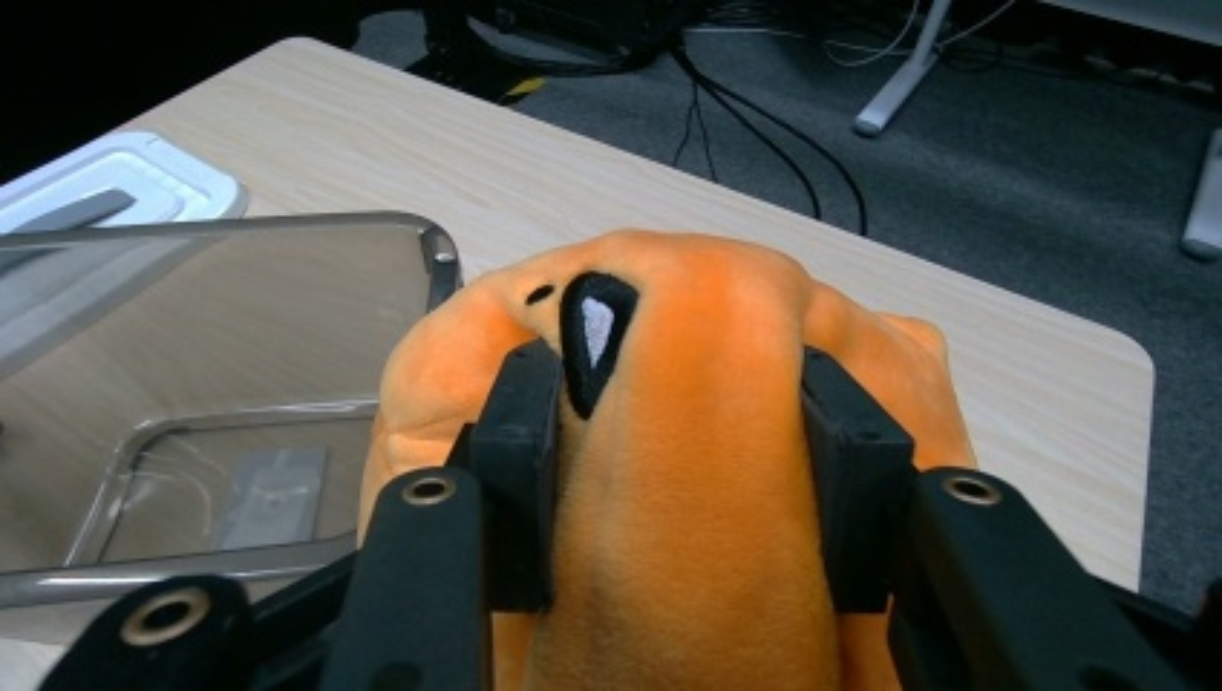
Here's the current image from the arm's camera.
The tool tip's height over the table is 0.229 m.
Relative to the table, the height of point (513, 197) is 0.000 m.
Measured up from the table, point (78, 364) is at 0.051 m.
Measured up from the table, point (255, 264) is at 0.106 m.
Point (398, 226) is 0.130 m above the table.
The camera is 0.323 m above the table.
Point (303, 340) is 0.052 m above the table.
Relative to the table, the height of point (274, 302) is 0.080 m.
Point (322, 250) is 0.114 m above the table.
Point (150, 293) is 0.091 m above the table.
